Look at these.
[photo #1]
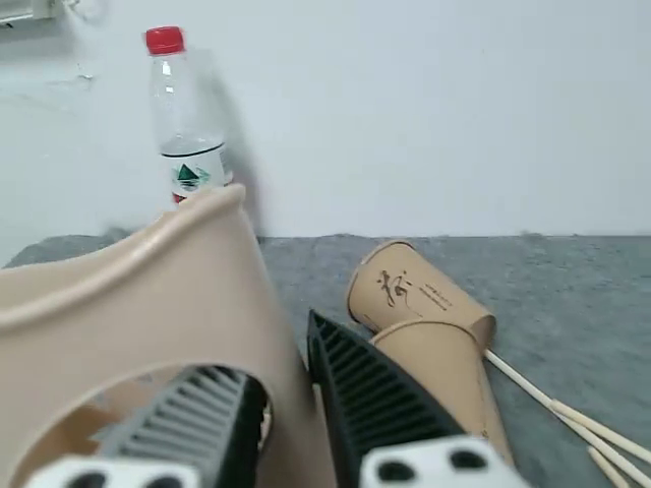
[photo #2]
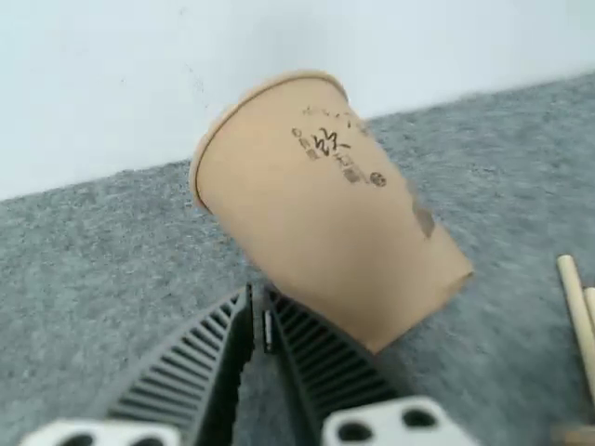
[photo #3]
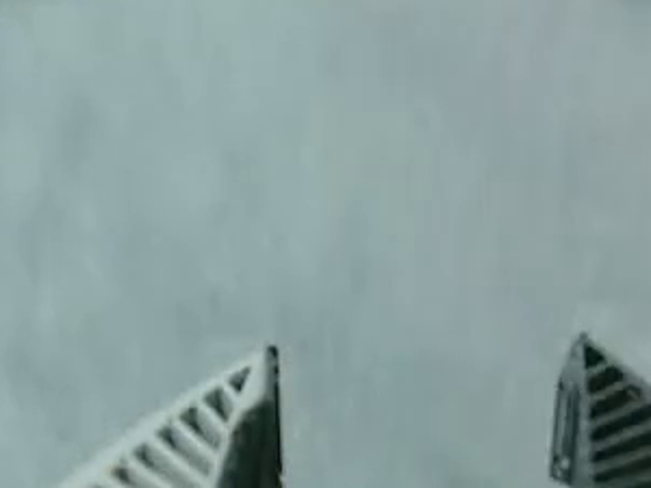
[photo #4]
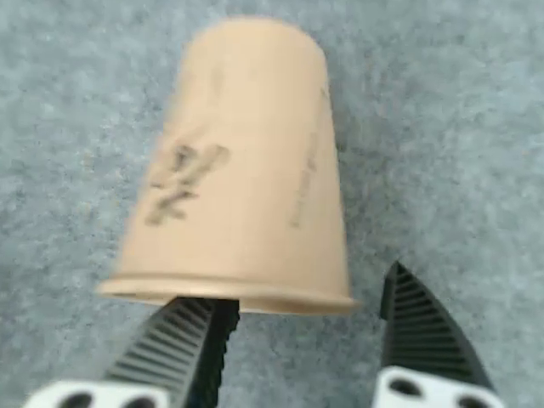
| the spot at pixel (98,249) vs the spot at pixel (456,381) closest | the spot at pixel (456,381) |
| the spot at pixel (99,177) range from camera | 0.141 metres |
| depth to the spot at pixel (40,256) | 0.138 metres |
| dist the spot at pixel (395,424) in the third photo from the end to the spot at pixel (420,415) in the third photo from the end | 0.006 metres |
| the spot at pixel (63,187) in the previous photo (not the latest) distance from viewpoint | 0.310 metres |
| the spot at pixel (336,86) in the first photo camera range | 0.442 metres |
